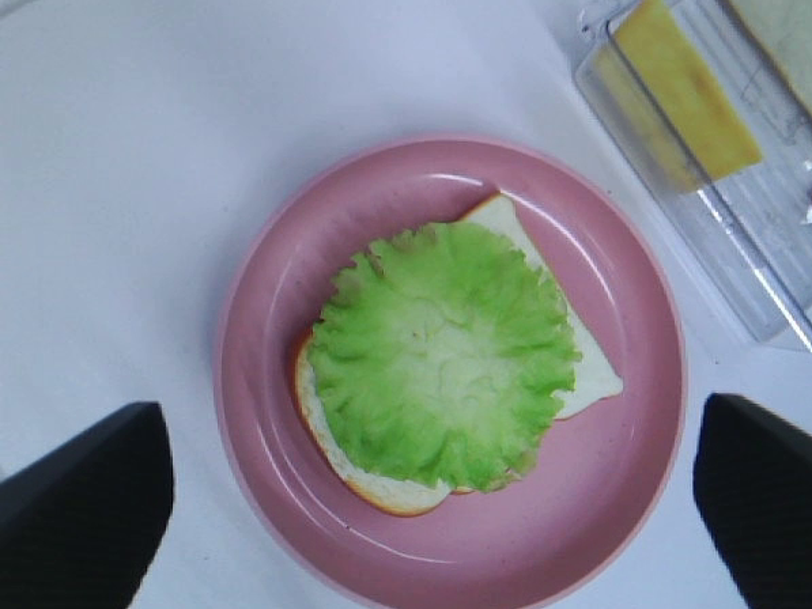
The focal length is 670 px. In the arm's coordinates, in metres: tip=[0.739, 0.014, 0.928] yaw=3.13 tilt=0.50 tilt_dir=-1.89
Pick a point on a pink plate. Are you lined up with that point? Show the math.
Pink plate: pixel (487, 556)
Spot straight below the gripper: (357, 386)
Offset right in the picture ≈ 0.063 m
Offset up in the picture ≈ -0.077 m
Picture right, in the arm's axes = (cos(yaw), sin(yaw)) = (cos(3.13), sin(3.13)) = (-1.000, 0.012)
Picture up, in the arm's axes = (-sin(yaw), cos(yaw)) = (-0.012, -1.000)
Move = offset right × picture right + offset up × picture up = 0.063 × (-1.000, 0.012) + (-0.077) × (-0.012, -1.000) = (-0.062, 0.078) m
Goal = tip + move = (0.739, 0.014) + (-0.062, 0.078) = (0.677, 0.092) m
Distance to move = √((-0.062)² + 0.078²) = 0.100 m
Lined up (within 0.02 m)? 0.100 ≥ 0.02, so no
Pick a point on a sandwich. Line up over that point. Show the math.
Sandwich: pixel (449, 350)
Spot straight below the gripper: (357, 386)
Offset right in the picture ≈ 0.040 m
Offset up in the picture ≈ 0.015 m
Picture right, in the arm's axes = (cos(yaw), sin(yaw)) = (cos(3.13), sin(3.13)) = (-1.000, 0.012)
Picture up, in the arm's axes = (-sin(yaw), cos(yaw)) = (-0.012, -1.000)
Move = offset right × picture right + offset up × picture up = 0.040 × (-1.000, 0.012) + 0.015 × (-0.012, -1.000) = (-0.040, -0.015) m
Goal = tip + move = (0.739, 0.014) + (-0.040, -0.015) = (0.699, -0.001) m
Distance to move = √((-0.040)² + (-0.015)²) = 0.043 m
Lined up before the move (within 0.02 m)? 0.043 ≥ 0.02, so no
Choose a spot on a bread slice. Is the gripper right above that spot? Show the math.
Bread slice: pixel (596, 381)
Spot straight below the gripper: (357, 386)
Offset right in the picture ≈ 0.110 m
Offset up in the picture ≈ 0.002 m
Picture right, in the arm's axes = (cos(yaw), sin(yaw)) = (cos(3.13), sin(3.13)) = (-1.000, 0.012)
Picture up, in the arm's axes = (-sin(yaw), cos(yaw)) = (-0.012, -1.000)
Move = offset right × picture right + offset up × picture up = 0.110 × (-1.000, 0.012) + 0.002 × (-0.012, -1.000) = (-0.110, -0.001) m
Goal = tip + move = (0.739, 0.014) + (-0.110, -0.001) = (0.629, 0.013) m
Distance to move = √((-0.110)² + (-0.001)²) = 0.110 m
Lined up (within 0.02 m)? 0.110 ≥ 0.02, so no
